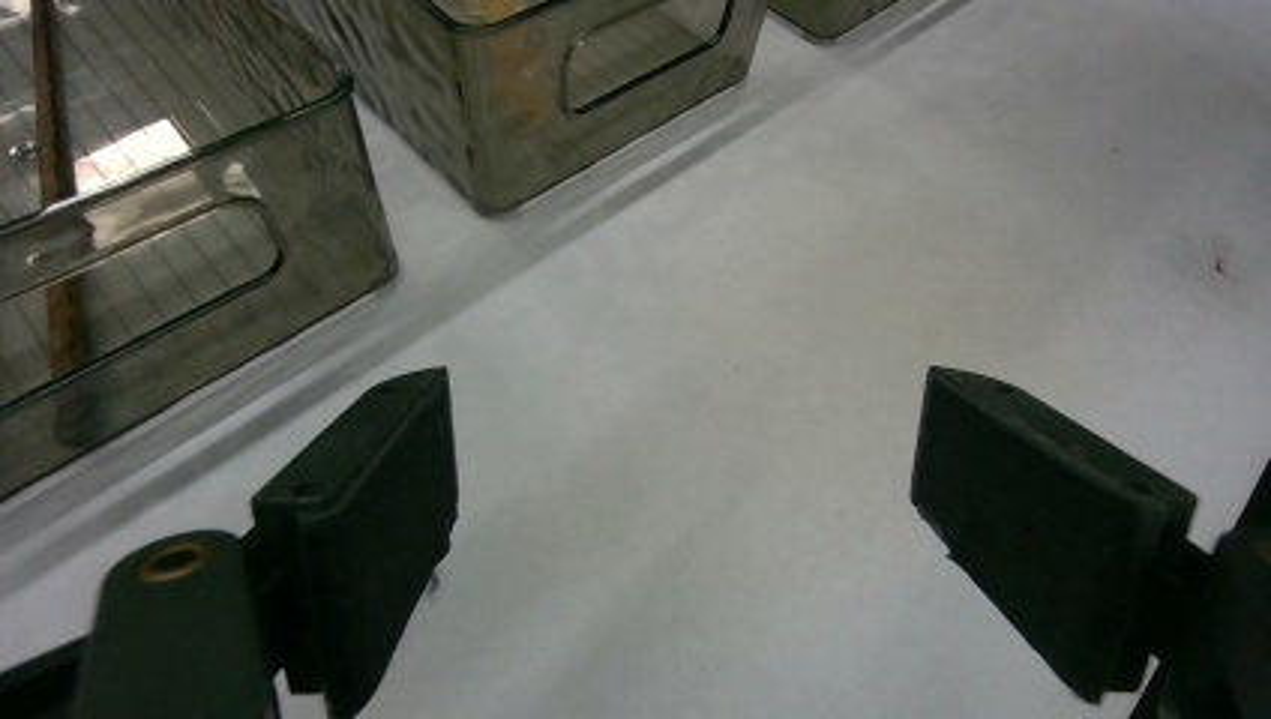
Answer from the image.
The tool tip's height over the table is 0.087 m.
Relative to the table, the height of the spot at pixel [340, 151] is 0.061 m.
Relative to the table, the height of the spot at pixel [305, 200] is 0.052 m.
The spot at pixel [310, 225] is 0.043 m above the table.
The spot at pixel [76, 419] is 0.019 m above the table.
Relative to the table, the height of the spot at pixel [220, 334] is 0.021 m.
